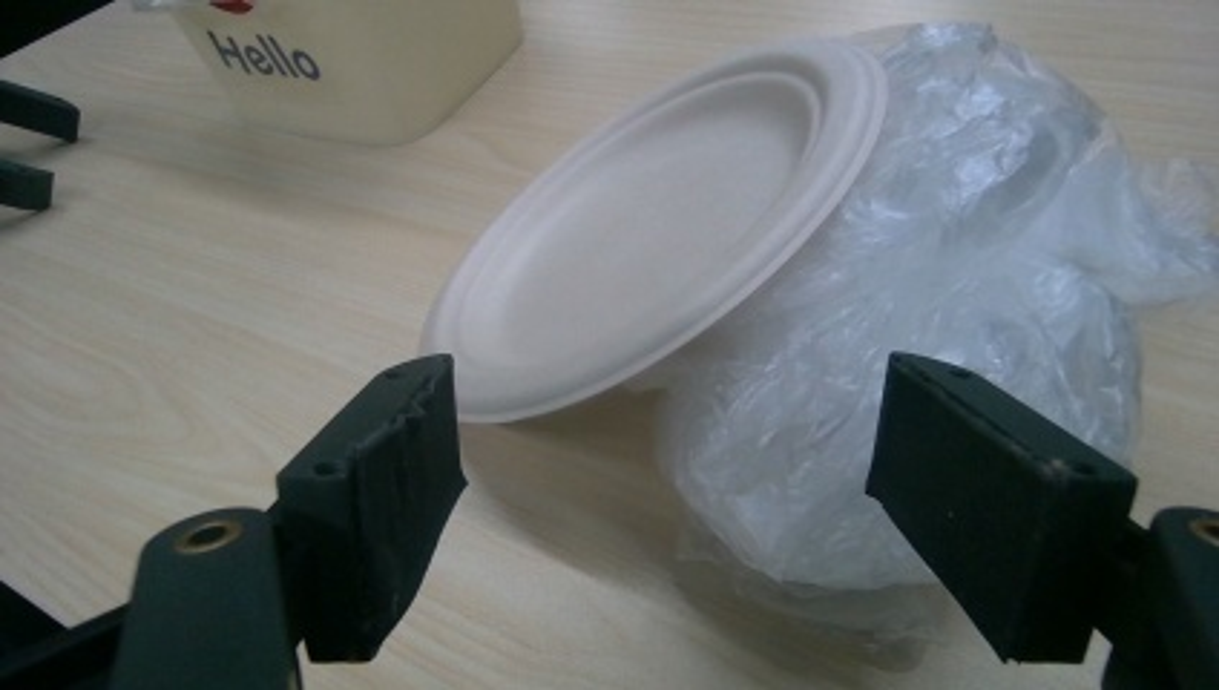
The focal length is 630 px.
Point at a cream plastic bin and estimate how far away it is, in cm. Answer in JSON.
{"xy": [352, 70], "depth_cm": 29.9}
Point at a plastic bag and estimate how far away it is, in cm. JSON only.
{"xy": [996, 242], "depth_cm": 15.1}
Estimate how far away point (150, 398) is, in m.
0.24
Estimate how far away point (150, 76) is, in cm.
42.7
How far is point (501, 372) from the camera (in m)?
0.17
